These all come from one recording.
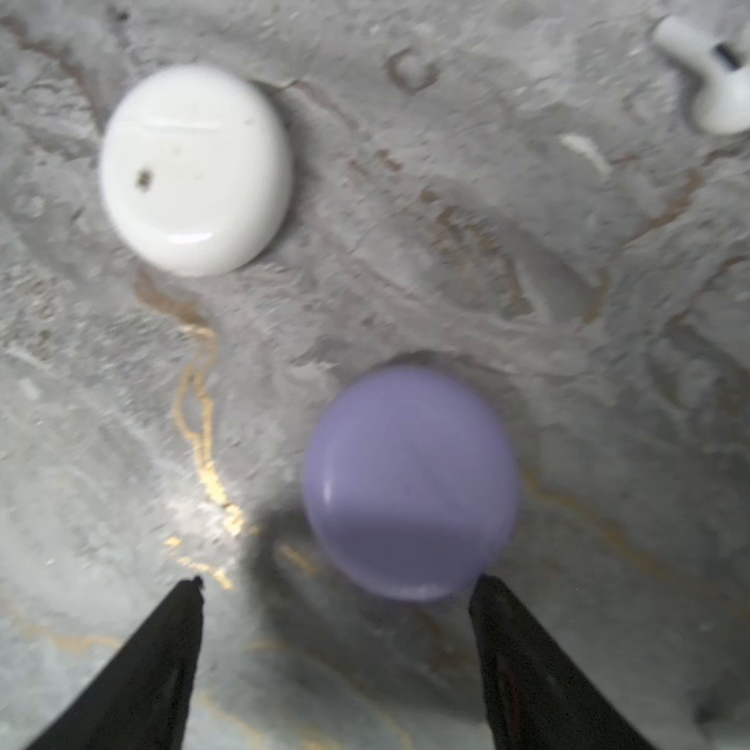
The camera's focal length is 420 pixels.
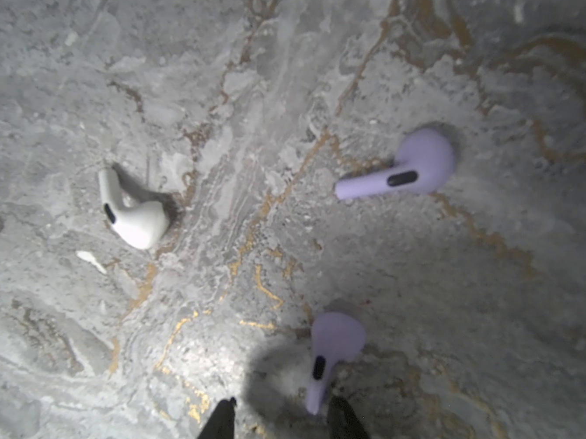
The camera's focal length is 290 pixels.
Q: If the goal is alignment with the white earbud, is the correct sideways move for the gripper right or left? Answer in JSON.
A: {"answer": "left"}
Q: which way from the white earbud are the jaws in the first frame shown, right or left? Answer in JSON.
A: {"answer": "left"}
